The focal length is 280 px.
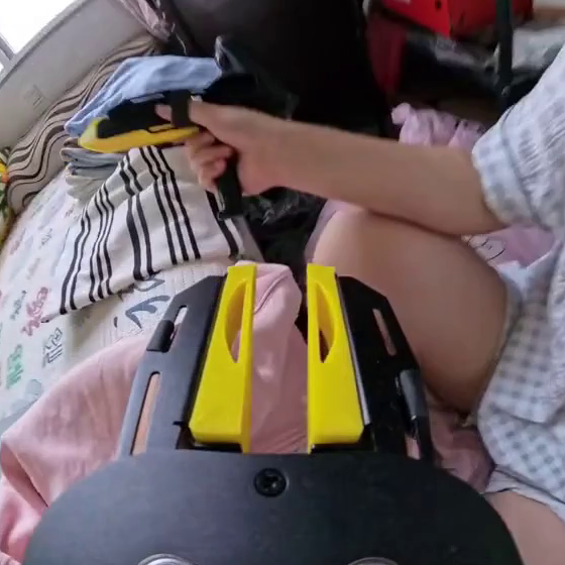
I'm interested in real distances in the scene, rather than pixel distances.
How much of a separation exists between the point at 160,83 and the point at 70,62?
1.026m

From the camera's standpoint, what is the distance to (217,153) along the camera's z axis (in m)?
0.240

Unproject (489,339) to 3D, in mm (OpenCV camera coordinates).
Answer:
(250, 73, 288)

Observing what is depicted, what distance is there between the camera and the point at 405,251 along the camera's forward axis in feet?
0.949

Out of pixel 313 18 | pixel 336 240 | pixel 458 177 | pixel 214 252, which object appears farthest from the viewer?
pixel 313 18

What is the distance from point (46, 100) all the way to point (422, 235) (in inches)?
69.86

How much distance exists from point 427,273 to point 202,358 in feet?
0.899

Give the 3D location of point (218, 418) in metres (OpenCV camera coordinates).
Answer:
(-0.016, 0.034, 0.067)

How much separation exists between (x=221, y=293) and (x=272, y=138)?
0.181 meters

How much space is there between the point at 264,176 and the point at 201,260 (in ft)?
0.672

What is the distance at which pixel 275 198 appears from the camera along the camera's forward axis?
25.84 inches

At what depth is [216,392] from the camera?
7.2 cm

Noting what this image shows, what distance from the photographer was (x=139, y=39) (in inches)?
33.57

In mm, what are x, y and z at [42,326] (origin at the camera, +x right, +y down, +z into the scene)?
(-448, 91, 418)

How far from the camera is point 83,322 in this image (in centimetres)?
38.0

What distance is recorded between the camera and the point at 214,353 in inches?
3.25

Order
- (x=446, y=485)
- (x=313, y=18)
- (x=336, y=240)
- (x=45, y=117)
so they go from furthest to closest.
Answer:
(x=45, y=117) > (x=313, y=18) > (x=336, y=240) > (x=446, y=485)

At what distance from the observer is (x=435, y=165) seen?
0.777 feet

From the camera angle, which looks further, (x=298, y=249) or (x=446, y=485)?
(x=298, y=249)

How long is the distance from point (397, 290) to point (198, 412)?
0.264 m

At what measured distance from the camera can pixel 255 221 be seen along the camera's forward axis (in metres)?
0.613

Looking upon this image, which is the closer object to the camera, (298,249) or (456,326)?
(456,326)

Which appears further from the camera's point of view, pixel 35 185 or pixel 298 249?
pixel 35 185
